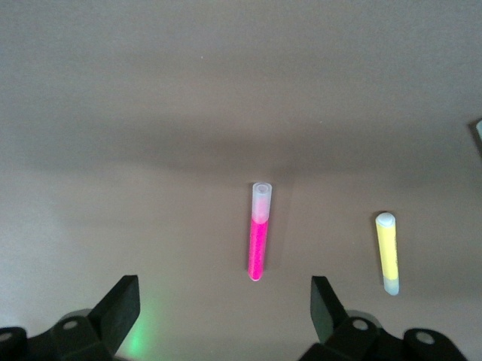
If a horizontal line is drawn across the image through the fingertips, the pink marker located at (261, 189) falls above it.
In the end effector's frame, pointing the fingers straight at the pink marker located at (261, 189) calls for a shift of 1.0 inches to the right and 2.0 inches up.
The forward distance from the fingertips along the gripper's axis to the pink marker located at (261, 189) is 3.1 inches.
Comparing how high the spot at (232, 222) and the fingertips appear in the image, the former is higher.
